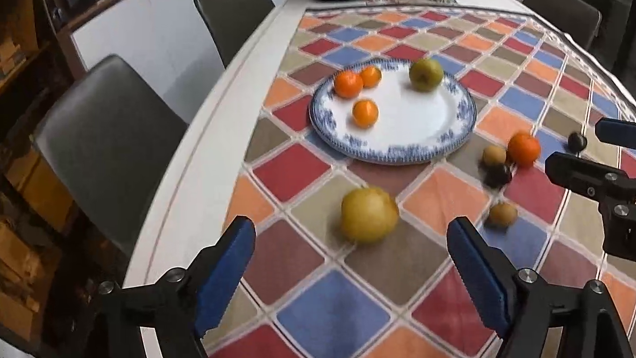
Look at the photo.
**Question:** Would the yellow fruit near 369,214 be narrow enough to fit between fingers spread 2.5 in apart?
**Answer:** Yep.

**Question:** To be at the yellow fruit near 369,214, must the green fruit near 426,73 go farther from the camera or closer to it?
**Answer:** Closer.

**Question:** Down or up: in the picture, where is the yellow fruit near 369,214 compared with the blue-and-white plate near 426,128?
**Answer:** Down.

